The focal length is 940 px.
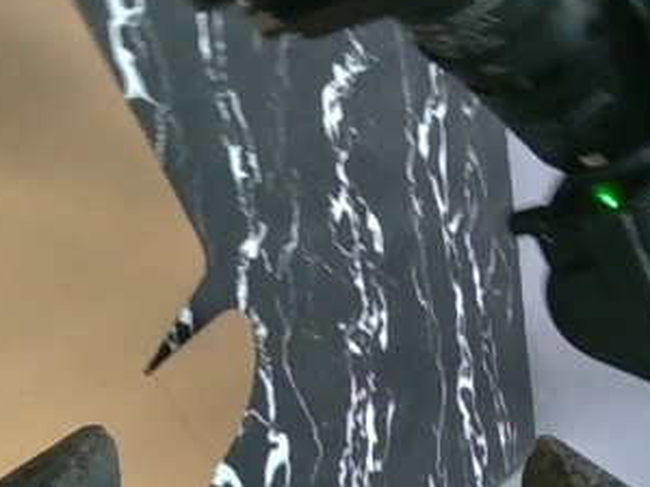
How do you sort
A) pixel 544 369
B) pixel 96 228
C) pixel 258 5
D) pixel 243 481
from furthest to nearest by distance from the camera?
1. pixel 544 369
2. pixel 243 481
3. pixel 96 228
4. pixel 258 5

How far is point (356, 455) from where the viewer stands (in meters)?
0.505

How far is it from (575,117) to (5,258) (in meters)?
0.192

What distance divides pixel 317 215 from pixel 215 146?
8.4 cm

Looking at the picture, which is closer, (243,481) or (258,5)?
(258,5)

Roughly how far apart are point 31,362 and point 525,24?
19.9cm

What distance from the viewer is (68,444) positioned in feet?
0.427

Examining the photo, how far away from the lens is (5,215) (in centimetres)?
32.2

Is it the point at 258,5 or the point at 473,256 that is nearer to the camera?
the point at 258,5

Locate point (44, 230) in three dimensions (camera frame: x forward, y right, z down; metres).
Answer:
(0.336, -0.100, -0.004)

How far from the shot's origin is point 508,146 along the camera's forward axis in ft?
2.353

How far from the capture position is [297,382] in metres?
0.464

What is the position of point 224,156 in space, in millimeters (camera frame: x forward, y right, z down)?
(427, -45, -38)

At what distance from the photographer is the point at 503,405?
0.683 meters

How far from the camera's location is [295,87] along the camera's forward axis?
479 millimetres

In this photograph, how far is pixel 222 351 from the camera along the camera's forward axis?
1.357 feet

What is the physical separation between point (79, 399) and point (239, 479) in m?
0.104

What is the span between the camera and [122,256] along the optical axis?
36.8cm

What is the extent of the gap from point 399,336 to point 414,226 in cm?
7.1

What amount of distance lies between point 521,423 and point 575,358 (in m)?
0.081

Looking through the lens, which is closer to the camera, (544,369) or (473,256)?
(473,256)

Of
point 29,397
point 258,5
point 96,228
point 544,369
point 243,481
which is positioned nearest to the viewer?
point 258,5

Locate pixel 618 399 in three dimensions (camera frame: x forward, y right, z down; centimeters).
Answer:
(73.7, 23.5, 12.5)
